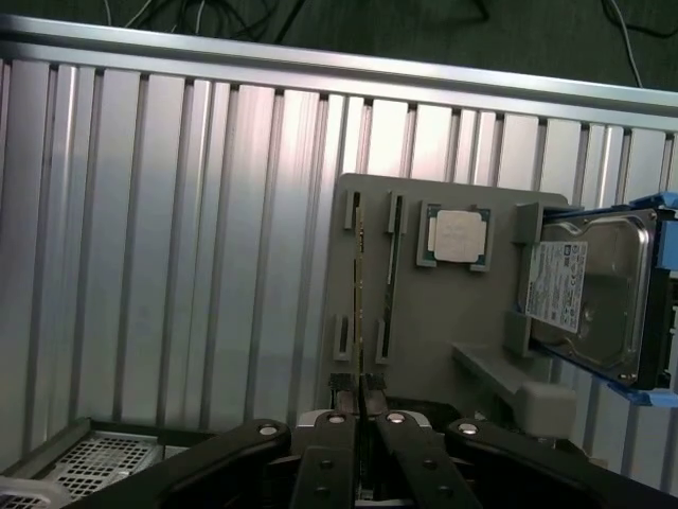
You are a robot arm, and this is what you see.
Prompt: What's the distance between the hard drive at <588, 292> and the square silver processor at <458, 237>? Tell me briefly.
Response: The distance is about 11.3 cm.

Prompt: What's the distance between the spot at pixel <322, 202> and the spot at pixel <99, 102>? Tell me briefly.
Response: The distance is about 21.8 cm.

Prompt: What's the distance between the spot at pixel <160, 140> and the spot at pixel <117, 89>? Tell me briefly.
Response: The distance is about 5.9 cm.

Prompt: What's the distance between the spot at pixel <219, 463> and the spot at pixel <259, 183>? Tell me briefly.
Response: The distance is about 30.9 cm.

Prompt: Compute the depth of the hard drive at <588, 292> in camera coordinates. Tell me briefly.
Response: It's roughly 26.8 cm from the lens.

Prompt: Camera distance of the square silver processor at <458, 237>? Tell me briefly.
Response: The camera is 35.5 cm from the square silver processor at <458, 237>.

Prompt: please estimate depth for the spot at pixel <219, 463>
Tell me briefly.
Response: Close to 8.5 cm.

